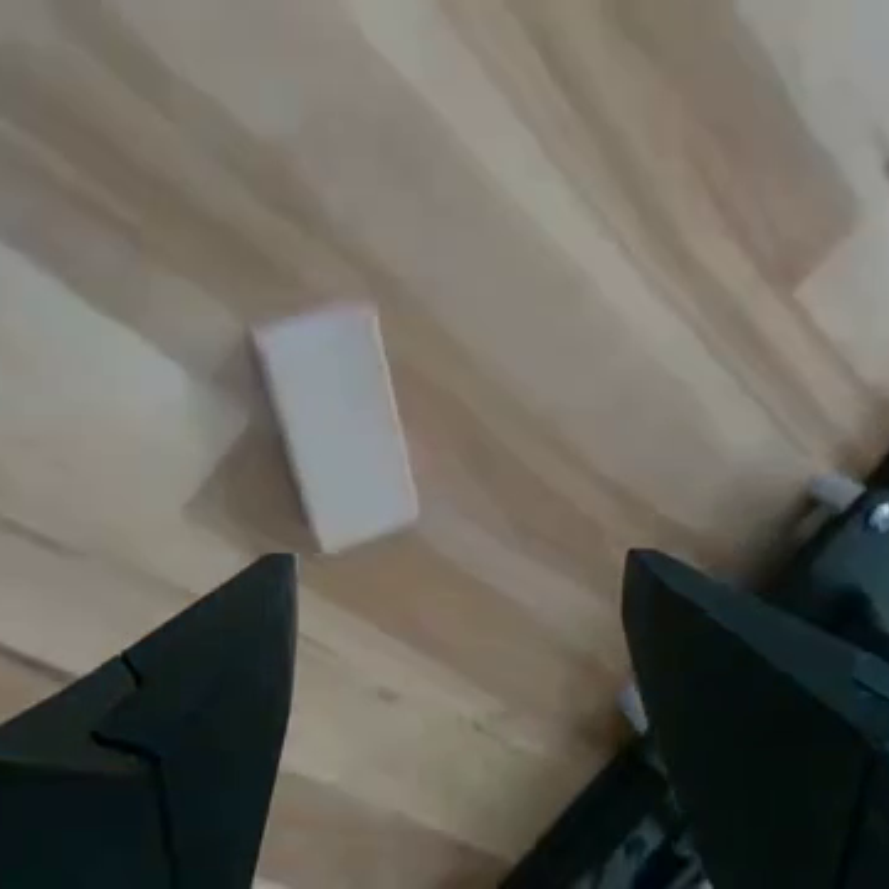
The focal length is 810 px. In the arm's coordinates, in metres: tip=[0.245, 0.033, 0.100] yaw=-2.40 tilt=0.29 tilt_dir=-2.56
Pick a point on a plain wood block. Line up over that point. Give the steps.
Plain wood block: pixel (319, 349)
Spot straight below the gripper: (318, 362)
Gap right in the picture: about 0.001 m
Gap up in the picture: about 0.002 m
Picture right, in the arm's axes = (cos(yaw), sin(yaw)) = (cos(-2.40), sin(-2.40)) = (-0.737, -0.675)
Picture up, in the arm's axes = (-sin(yaw), cos(yaw)) = (0.675, -0.737)
Move = gap right * picture right + gap up * picture up = 0.001 * (-0.737, -0.675) + 0.002 * (0.675, -0.737) = (0.001, -0.002) m
Goal = tip + move = (0.245, 0.033) + (0.001, -0.002) = (0.246, 0.031) m
Length of the move = sqrt(0.001^2 + (-0.002)^2) = 0.002 m
Lined up already (within 0.02 m)? 0.002 < 0.02, so yes
